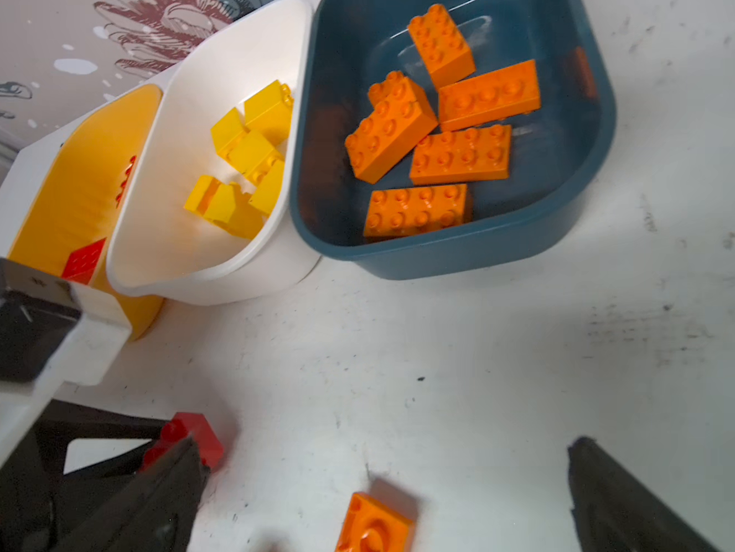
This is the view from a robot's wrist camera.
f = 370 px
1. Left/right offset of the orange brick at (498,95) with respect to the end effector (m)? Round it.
right: 0.07 m
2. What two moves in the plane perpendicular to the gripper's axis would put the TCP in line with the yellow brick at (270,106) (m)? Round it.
left: 0.10 m, up: 0.04 m
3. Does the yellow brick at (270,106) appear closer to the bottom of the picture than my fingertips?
no
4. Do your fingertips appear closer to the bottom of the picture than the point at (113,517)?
no
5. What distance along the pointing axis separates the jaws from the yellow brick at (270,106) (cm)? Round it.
27 cm
